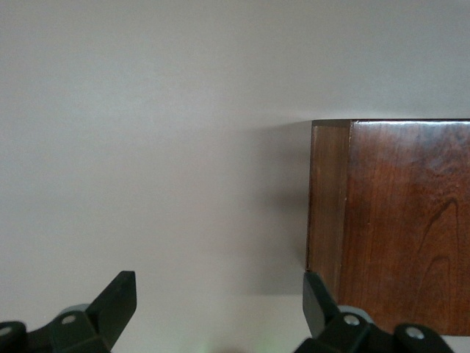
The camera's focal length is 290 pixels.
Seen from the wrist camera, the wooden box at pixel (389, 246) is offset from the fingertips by 23.9 centimeters right.
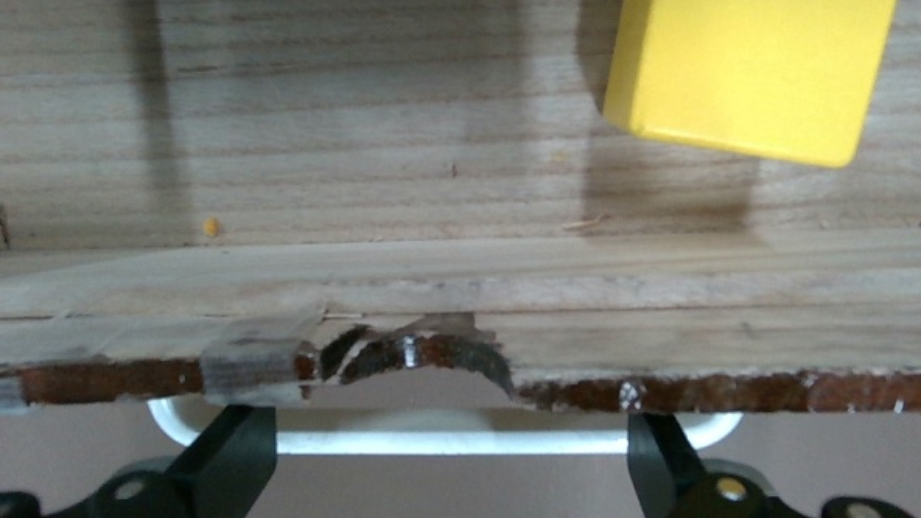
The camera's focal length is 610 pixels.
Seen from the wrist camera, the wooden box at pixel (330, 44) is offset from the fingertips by 3.8 centimeters left.
